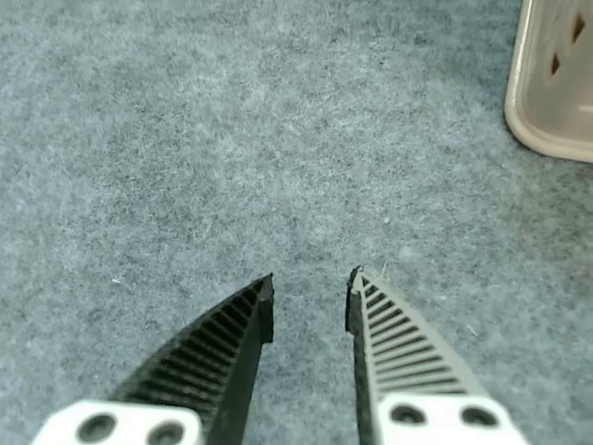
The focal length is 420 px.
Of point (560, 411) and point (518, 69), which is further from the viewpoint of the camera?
point (518, 69)

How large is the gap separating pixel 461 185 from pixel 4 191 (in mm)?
185

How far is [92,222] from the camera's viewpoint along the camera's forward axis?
16.7 centimetres

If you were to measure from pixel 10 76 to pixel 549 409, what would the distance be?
252mm

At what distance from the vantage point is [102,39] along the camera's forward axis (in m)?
0.190

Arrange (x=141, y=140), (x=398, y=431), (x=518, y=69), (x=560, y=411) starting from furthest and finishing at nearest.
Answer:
(x=141, y=140)
(x=518, y=69)
(x=560, y=411)
(x=398, y=431)

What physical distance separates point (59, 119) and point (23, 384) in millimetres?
109

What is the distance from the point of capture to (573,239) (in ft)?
0.439

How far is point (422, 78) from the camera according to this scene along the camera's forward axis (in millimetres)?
157

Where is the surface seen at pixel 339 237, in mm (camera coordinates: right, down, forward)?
(15, 5, 147)

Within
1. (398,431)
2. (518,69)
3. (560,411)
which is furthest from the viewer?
(518,69)

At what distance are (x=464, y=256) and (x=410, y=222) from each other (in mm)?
21

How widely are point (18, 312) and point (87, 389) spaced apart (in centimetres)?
4.3

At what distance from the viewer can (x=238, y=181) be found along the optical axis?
160 mm

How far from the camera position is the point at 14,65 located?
19.6 cm

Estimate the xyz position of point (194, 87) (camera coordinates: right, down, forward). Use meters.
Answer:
(-0.043, -0.056, 0.175)

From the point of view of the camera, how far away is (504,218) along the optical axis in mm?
139

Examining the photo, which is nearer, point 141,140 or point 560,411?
point 560,411

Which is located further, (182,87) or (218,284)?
(182,87)

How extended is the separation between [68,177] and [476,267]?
0.162 metres

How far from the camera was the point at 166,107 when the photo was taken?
175 millimetres

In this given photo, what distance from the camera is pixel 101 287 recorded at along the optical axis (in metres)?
0.159

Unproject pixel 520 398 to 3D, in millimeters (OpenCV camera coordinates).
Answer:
(67, 52, 125)
